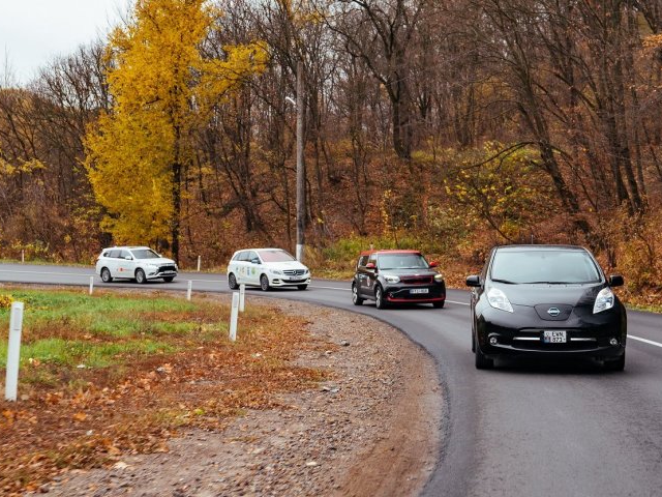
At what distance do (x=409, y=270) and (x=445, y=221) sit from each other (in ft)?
50.3

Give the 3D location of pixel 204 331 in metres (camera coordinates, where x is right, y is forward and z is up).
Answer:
(-2.46, 15.17, -1.62)

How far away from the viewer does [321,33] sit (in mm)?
41279

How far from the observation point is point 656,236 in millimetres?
22045

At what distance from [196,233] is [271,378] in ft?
120

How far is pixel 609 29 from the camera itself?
2736 cm

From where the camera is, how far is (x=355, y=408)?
849 cm

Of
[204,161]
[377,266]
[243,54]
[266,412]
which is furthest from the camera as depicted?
[204,161]

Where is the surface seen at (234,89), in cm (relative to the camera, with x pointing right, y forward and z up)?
(-504, 4072, 828)

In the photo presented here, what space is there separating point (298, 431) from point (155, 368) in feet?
14.2

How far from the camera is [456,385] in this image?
31.4ft

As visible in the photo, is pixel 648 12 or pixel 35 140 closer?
pixel 648 12

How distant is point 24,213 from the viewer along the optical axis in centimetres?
5009

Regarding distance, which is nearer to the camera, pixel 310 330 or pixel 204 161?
pixel 310 330

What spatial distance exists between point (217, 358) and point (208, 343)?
6.05 ft

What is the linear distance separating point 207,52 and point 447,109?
14526mm

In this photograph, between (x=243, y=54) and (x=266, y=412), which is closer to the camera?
(x=266, y=412)

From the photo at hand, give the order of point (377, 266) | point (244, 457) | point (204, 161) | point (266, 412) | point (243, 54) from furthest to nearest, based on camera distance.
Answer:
point (204, 161) > point (243, 54) > point (377, 266) > point (266, 412) > point (244, 457)

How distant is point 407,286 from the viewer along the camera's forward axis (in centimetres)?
2148

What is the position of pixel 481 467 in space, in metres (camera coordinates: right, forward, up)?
(1.12, 5.82, -1.63)

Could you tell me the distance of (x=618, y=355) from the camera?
33.1ft

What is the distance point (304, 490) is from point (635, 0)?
83.6 ft

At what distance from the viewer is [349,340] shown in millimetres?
15214
